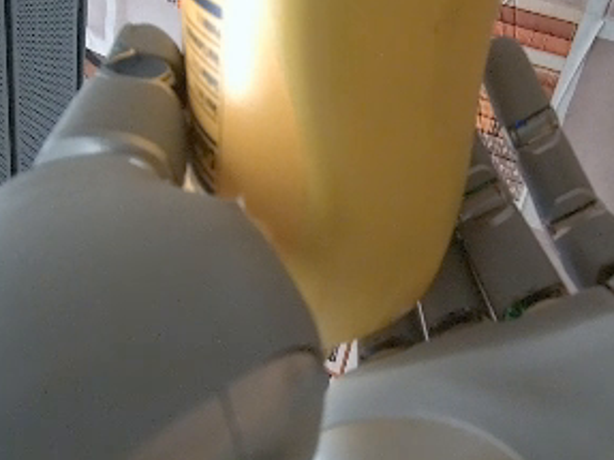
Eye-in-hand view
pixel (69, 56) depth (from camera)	151 cm
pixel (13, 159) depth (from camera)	152 cm
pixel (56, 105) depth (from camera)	154 cm
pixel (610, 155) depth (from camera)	42 cm
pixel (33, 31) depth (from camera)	139 cm
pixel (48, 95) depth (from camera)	151 cm
